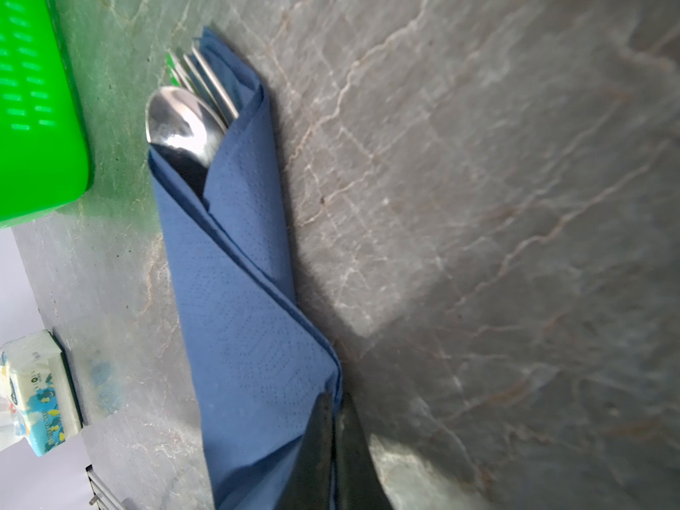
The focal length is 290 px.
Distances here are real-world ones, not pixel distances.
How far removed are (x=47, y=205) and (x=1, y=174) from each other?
1.31 inches

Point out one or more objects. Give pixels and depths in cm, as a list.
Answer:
- utensils [188,115]: 9.5 cm

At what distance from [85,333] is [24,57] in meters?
0.27

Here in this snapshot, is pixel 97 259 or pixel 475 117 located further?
pixel 97 259

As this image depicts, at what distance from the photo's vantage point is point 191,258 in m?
0.10

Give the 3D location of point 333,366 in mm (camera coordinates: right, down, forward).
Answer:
(-2, 34, 96)

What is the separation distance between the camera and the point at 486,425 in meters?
0.08

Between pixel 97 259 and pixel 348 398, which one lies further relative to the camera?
pixel 97 259

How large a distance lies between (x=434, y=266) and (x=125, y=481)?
47.5 centimetres

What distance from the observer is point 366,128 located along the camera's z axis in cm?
7.6

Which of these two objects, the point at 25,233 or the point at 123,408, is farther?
the point at 25,233

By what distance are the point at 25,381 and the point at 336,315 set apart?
1.717 feet

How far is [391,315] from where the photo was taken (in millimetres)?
85

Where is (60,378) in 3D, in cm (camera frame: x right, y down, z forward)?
(-40.8, 16.9, 41.2)

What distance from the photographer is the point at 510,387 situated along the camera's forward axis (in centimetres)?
7.1

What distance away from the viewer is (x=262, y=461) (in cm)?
11.6

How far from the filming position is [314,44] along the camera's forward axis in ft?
0.26

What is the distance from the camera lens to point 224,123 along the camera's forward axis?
96 millimetres
